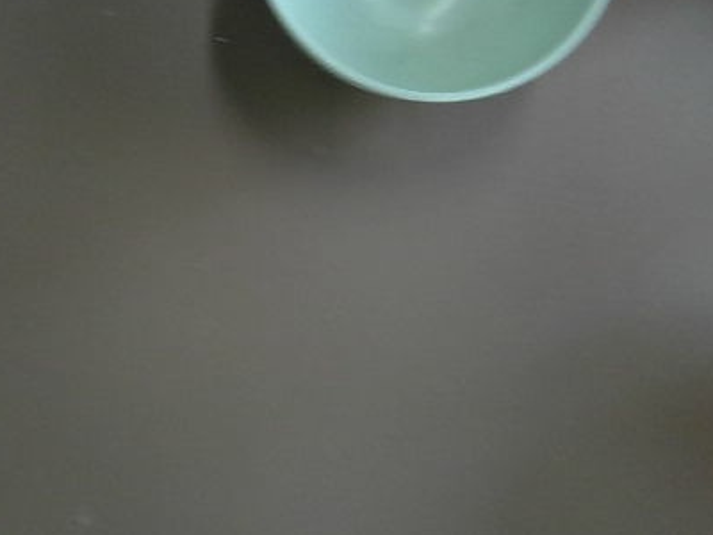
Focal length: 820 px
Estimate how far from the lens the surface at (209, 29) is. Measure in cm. Approx. 32 cm.
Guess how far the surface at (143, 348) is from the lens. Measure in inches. Approx. 13 in.
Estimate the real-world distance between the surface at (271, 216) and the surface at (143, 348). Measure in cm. Approx. 7 cm.
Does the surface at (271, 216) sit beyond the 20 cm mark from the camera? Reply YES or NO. YES.
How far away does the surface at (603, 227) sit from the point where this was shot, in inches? Approx. 14 in.
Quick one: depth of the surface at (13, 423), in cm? Approx. 31 cm.
